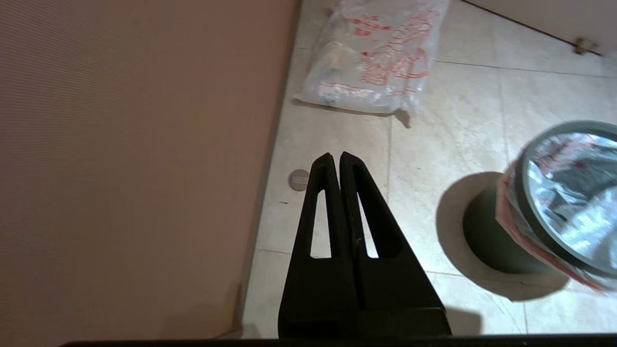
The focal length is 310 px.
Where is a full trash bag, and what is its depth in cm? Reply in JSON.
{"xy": [374, 58], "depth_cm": 83.3}
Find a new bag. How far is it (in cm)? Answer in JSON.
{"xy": [569, 193], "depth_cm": 60.1}
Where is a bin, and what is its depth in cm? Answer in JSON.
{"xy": [487, 231], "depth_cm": 62.9}
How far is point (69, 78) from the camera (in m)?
0.233
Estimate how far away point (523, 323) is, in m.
0.651
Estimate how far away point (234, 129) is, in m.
0.543
